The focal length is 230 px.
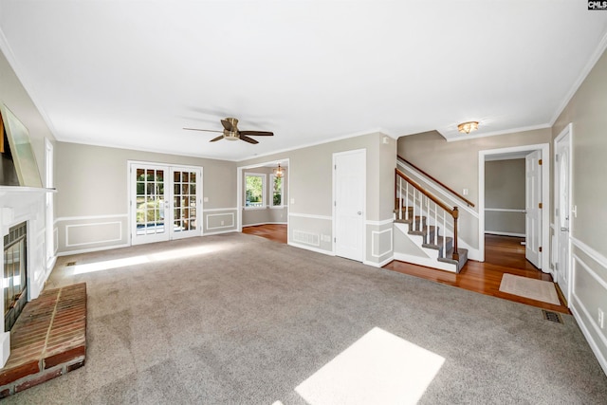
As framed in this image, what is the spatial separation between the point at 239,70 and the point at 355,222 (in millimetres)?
3252

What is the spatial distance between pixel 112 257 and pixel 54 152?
92.8 inches

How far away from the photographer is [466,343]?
203 cm

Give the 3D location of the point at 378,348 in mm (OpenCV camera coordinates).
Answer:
(638, 1235, 1982)

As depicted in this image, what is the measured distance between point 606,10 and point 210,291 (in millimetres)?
4290

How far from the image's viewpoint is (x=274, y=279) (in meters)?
3.57

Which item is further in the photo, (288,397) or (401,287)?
(401,287)

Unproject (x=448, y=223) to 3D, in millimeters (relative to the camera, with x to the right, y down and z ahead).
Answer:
(2979, 430, 4828)

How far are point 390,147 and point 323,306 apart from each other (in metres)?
3.22

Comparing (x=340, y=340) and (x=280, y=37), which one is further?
(x=340, y=340)

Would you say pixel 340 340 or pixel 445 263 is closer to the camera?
pixel 340 340

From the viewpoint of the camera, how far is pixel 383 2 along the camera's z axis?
56.8 inches

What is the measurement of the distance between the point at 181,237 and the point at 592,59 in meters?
7.86

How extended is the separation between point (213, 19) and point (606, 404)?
3.53 m

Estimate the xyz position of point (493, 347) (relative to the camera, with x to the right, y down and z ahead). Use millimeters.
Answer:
(1607, 1227, 1981)

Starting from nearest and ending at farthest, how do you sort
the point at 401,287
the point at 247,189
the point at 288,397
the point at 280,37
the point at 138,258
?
the point at 288,397
the point at 280,37
the point at 401,287
the point at 138,258
the point at 247,189

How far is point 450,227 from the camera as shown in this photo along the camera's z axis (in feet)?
15.7

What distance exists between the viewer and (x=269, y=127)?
13.5 feet

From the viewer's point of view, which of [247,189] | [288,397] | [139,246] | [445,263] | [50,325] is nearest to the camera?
[288,397]

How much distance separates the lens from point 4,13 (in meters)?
1.54

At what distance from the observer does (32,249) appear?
8.84ft

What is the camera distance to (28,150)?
240 cm

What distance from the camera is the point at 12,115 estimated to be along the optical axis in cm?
207
